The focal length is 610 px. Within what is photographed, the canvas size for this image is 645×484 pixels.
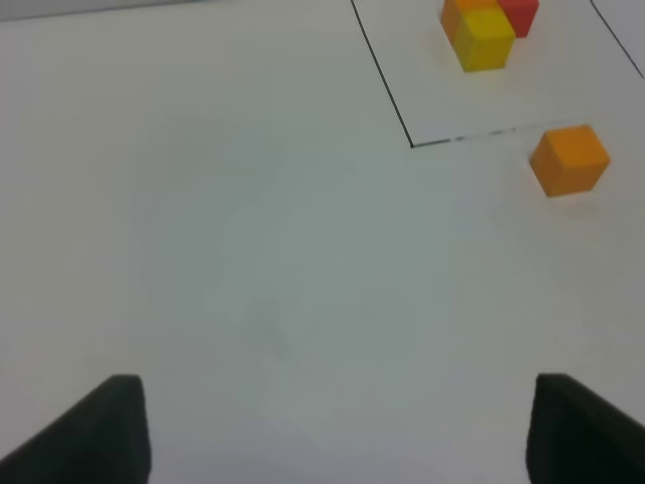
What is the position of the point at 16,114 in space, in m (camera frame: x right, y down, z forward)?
(-0.269, -0.113, 0.533)

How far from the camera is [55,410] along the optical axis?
392 mm

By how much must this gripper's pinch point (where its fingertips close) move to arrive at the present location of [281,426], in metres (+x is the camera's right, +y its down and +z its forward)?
(-0.033, 0.085, 0.268)

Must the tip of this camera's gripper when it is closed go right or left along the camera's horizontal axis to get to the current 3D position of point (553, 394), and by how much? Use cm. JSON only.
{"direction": "right", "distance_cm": 3.8}

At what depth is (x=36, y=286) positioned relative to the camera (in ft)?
1.445

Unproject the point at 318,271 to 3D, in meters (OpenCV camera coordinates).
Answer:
(-0.007, 0.019, 0.456)

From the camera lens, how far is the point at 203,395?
401mm

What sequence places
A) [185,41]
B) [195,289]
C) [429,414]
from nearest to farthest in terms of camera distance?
[429,414], [195,289], [185,41]

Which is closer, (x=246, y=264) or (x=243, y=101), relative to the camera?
(x=246, y=264)

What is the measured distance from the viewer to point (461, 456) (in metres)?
0.385

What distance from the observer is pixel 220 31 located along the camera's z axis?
605 millimetres

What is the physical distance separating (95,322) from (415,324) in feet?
0.735

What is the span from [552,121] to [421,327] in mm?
247

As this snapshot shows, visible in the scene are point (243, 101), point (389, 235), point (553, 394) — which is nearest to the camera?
point (553, 394)

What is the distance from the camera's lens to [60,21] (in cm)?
60.2

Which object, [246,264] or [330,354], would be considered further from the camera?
[246,264]

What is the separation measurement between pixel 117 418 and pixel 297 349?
1.029ft

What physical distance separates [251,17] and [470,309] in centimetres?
37.3

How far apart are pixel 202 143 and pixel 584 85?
0.359 m

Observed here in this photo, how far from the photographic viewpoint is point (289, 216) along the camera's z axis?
484 mm

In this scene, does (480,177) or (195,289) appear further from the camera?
(480,177)

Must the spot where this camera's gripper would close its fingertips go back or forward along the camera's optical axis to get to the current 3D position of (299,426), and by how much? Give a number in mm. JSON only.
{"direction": "forward", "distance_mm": 268}

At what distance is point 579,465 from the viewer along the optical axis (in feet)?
0.313

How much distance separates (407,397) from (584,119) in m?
0.317

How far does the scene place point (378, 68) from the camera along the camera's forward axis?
585 millimetres

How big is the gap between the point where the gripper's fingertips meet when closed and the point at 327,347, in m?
0.302

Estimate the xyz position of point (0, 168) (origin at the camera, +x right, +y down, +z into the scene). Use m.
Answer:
(-0.265, -0.062, 0.499)
